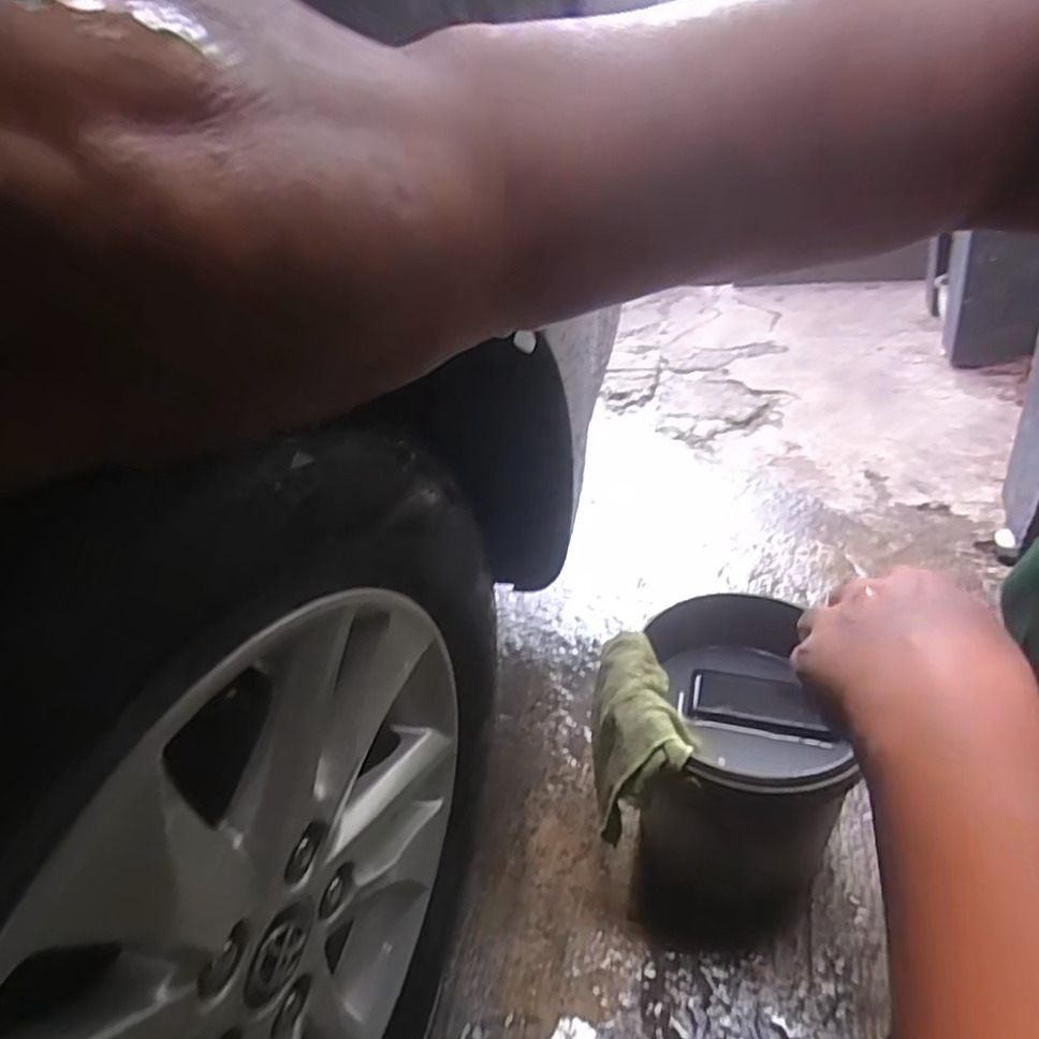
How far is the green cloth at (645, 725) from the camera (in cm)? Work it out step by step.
Edges: (604, 645), (619, 839)
Physical size ≈ 18.8 cm
Size in pixels = sqrt((619 - 604)^2 + (839 - 645)^2) = 195 px
Focal length ≈ 680 px
Depth = focal length * physical size / size in pixels = 680 * 18.8 / 195 = 65.6 cm
